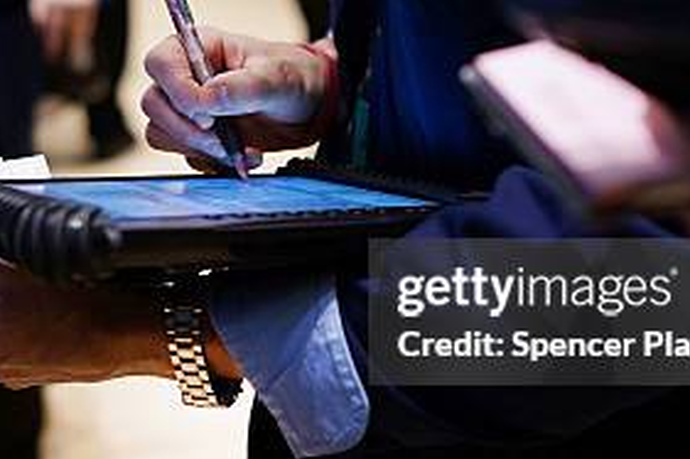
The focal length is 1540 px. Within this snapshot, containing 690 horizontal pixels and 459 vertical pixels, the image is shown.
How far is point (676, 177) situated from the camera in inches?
24.7

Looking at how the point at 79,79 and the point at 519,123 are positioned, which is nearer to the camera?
the point at 519,123

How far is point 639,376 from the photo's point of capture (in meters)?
0.90

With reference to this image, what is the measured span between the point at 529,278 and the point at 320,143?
0.40 m

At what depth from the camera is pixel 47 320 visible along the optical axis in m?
0.98

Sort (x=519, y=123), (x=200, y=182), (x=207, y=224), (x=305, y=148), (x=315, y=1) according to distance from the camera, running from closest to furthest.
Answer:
(x=519, y=123) < (x=207, y=224) < (x=200, y=182) < (x=305, y=148) < (x=315, y=1)

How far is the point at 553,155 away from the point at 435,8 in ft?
1.09

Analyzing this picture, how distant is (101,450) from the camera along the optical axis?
10.0 feet

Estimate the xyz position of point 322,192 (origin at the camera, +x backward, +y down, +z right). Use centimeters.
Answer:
(-100, -2, -1)

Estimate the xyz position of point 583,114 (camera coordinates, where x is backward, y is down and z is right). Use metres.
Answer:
(-0.68, -0.05, 0.10)

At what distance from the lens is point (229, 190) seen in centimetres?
101

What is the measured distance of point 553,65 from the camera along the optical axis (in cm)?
75

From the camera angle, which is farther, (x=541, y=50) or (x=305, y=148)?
(x=305, y=148)

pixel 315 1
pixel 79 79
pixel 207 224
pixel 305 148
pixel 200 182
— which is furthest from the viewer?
pixel 79 79

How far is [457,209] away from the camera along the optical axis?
90 centimetres

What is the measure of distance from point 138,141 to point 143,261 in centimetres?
423

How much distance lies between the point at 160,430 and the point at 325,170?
210cm

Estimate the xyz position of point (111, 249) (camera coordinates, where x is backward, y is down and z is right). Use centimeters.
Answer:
(-80, 1, -12)

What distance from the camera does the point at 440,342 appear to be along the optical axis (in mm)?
897

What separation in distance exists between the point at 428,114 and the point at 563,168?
38 centimetres

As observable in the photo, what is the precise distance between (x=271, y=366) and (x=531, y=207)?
180 mm

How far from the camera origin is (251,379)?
923 mm
